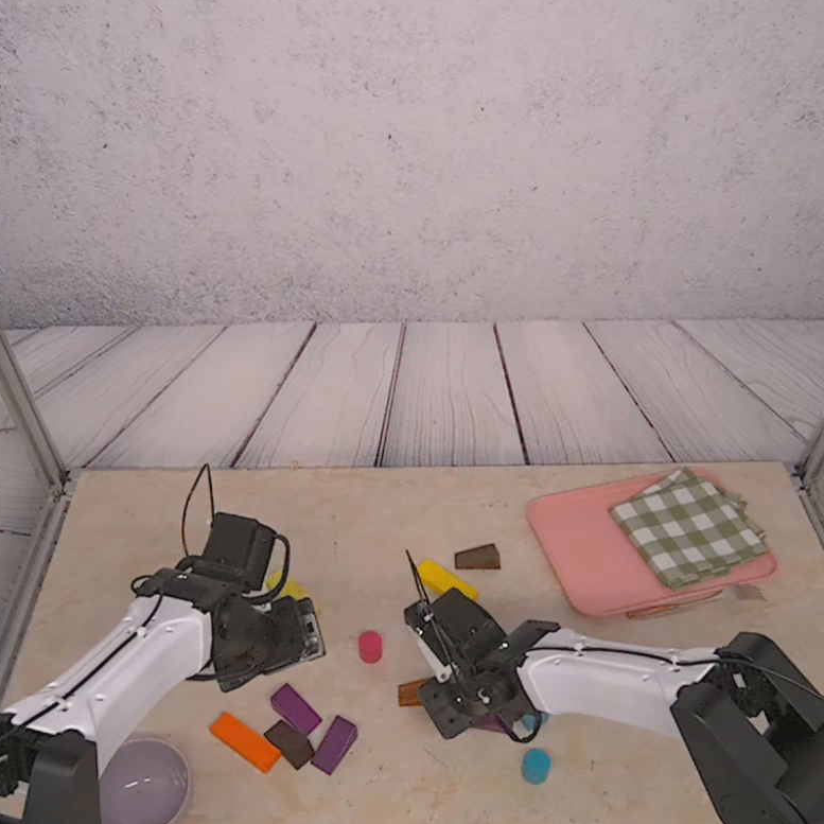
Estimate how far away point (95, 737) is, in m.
0.495
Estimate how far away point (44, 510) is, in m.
1.254
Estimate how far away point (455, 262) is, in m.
1.020
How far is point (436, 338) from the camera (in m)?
1.104
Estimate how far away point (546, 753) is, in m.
0.936
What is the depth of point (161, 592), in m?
0.650
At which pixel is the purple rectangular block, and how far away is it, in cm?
(338, 741), 93.6 cm
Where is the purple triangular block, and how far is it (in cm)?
(292, 706), 97.3 cm
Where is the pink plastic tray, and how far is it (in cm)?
(641, 546), 112.5 cm
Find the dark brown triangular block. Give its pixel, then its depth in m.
(486, 558), 1.123 m
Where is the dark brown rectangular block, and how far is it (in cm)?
(293, 747), 93.2 cm
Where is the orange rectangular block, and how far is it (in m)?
(228, 728), 0.960 m
